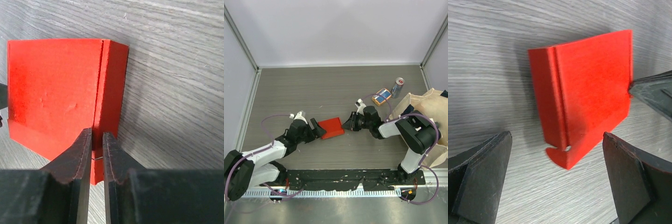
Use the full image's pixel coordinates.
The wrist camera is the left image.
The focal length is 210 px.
<question>Give the straight-line distance between the box @ (54, 98) and the tool tip. Use inches. Digits only.</question>
<answer>1.9</answer>
